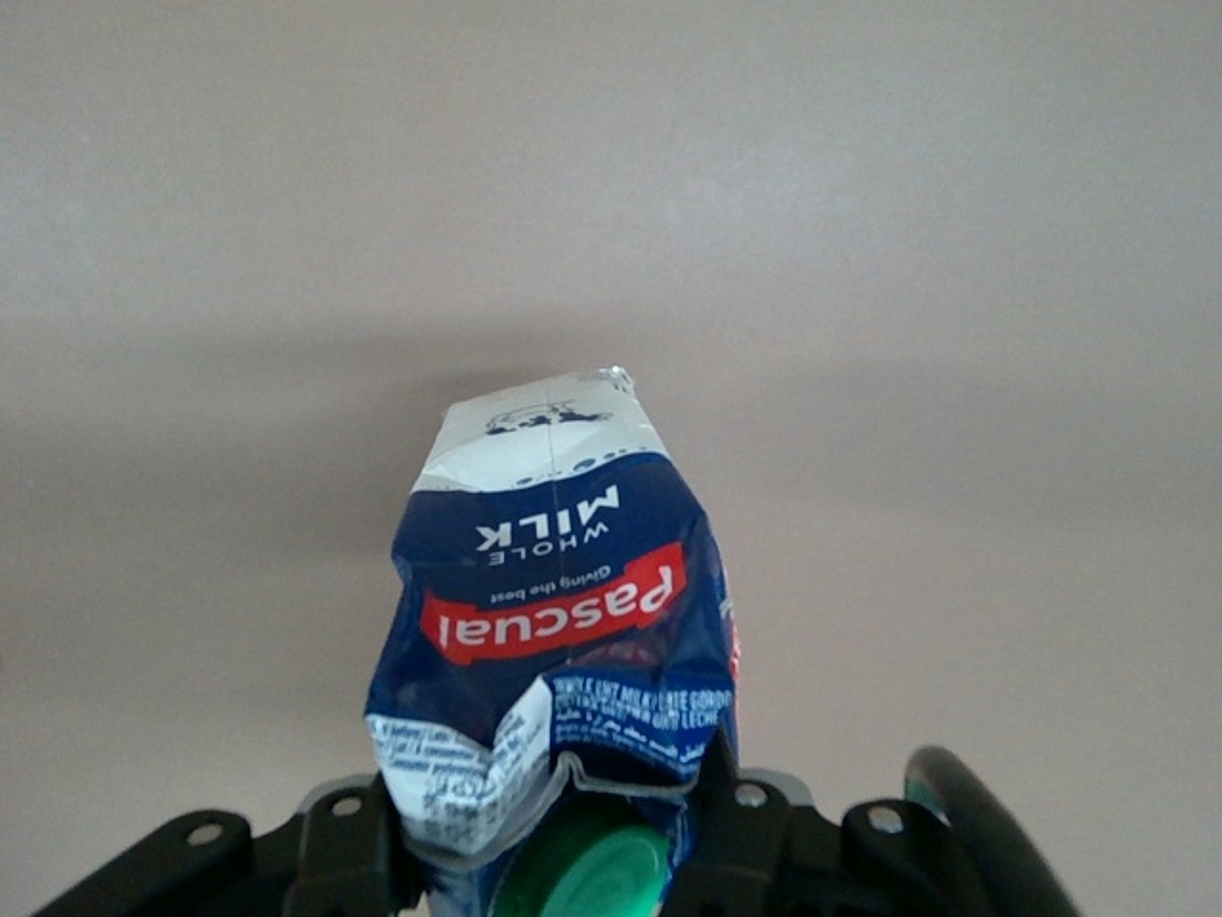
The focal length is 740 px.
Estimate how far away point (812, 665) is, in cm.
53.5
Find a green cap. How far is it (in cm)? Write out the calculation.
Pixel: (592, 860)
Endpoints: (514, 855), (667, 855)
Apparent span = 667 - 514 = 153 px
Real span: about 2.5 cm
Depth = focal length * real span / apparent span = 740 * 2.5 / 153 = 12.1 cm
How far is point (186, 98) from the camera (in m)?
0.426
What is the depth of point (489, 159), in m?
0.438
